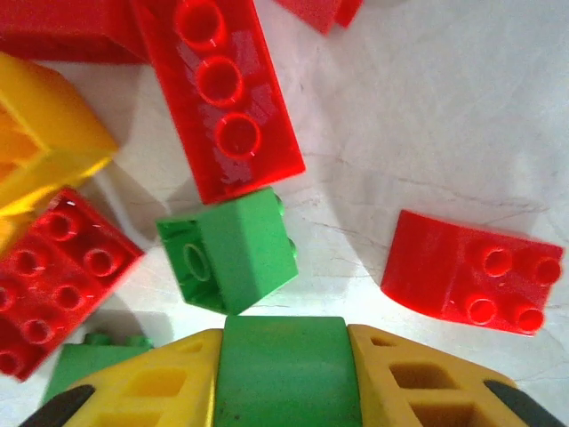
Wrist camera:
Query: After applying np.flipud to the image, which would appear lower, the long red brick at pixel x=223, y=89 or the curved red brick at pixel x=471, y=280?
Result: the long red brick
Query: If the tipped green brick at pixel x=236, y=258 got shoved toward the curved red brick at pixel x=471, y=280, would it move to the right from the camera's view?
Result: yes
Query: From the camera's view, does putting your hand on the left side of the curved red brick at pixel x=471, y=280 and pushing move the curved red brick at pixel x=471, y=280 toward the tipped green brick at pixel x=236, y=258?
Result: no
